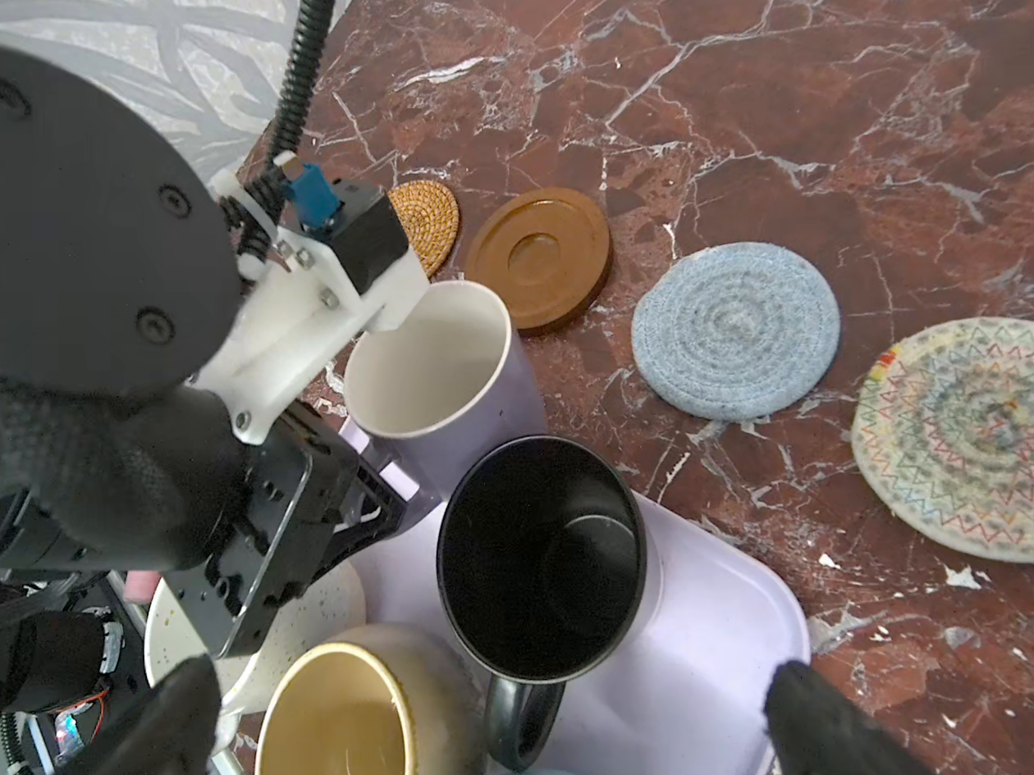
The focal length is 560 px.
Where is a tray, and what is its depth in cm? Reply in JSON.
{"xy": [698, 640], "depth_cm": 27.2}
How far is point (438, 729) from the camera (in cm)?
24.0
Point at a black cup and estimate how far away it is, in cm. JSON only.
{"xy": [540, 553], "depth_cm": 30.9}
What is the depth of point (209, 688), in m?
0.09
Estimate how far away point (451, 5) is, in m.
0.57
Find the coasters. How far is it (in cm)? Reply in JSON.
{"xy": [735, 328], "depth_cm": 31.8}
